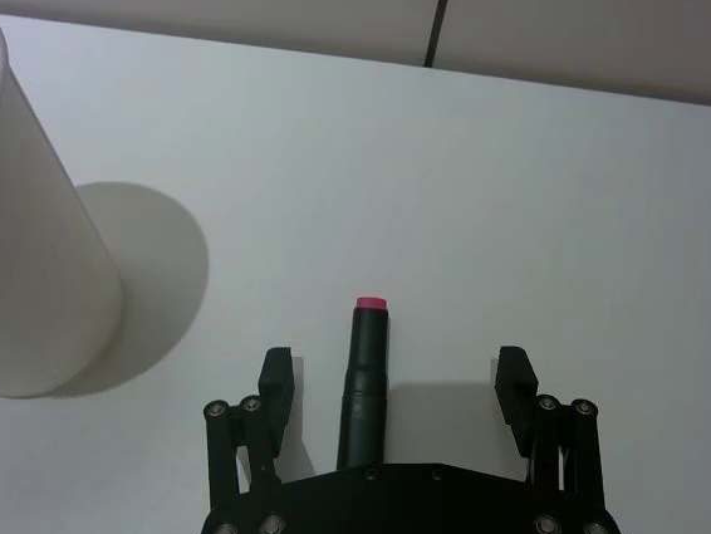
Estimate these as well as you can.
**Does the cup at (16, 234) or the pen at (364, 361) sit farther from the camera?**
The pen, I'd say.

**Please report the distance between the lens and the surface at (635, 161).**
9.7 inches from the camera.

**I want to know how far the cup at (16, 234) is from the pen at (364, 361).**
roughly 4.4 inches

